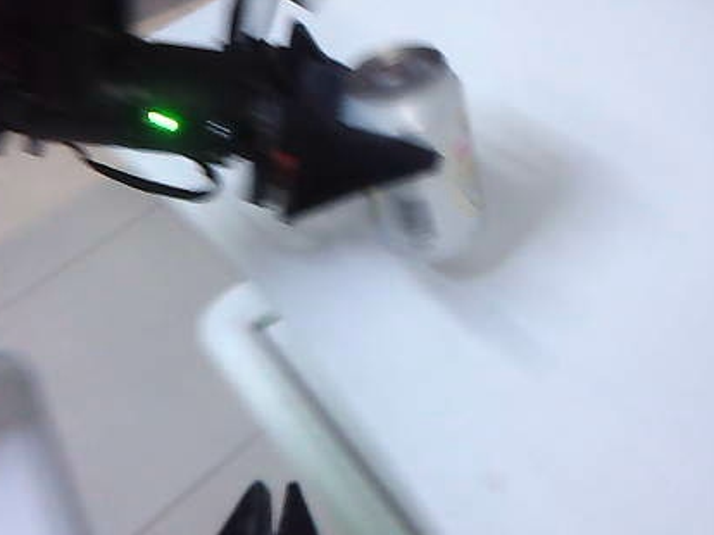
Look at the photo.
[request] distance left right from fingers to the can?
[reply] Right 1.3 inches
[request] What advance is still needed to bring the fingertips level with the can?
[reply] 11.7 inches
